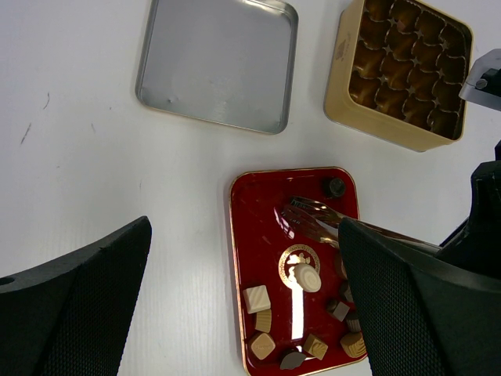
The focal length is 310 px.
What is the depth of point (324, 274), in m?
0.386
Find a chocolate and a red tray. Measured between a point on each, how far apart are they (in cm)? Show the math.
Chocolate: pixel (264, 345), depth: about 34.6 cm
Red tray: pixel (258, 212), depth: about 37.4 cm
Difference across the image: about 14.8 cm
Depth difference = 37.4 - 34.6 = 2.8 cm
Distance = sqrt(difference across the image^2 + depth difference^2) = sqrt(14.8^2 + 2.8^2) = 15.1 cm
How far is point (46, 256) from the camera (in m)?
0.311
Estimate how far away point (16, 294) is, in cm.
6.5
